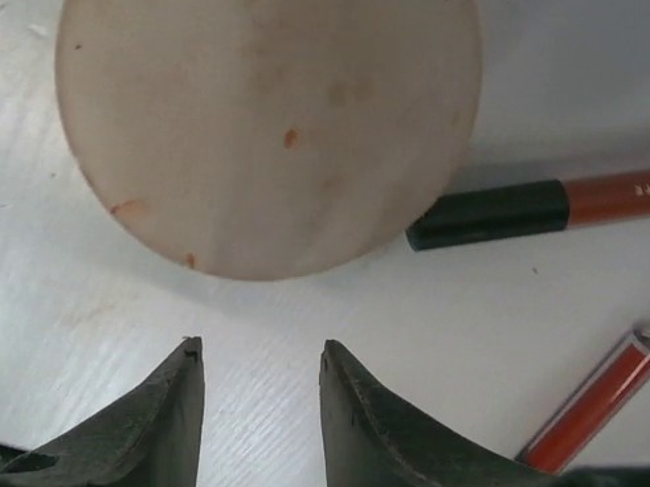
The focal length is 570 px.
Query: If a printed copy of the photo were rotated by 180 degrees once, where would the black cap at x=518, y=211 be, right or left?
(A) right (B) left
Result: (B) left
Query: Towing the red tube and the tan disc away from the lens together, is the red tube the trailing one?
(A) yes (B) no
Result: (B) no
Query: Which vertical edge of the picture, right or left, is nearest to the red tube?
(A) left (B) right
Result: (B) right
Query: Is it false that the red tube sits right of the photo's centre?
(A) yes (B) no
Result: (B) no
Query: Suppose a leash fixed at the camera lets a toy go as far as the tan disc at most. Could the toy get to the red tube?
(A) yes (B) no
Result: (B) no
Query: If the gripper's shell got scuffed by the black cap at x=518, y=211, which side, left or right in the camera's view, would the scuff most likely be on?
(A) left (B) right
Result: (B) right
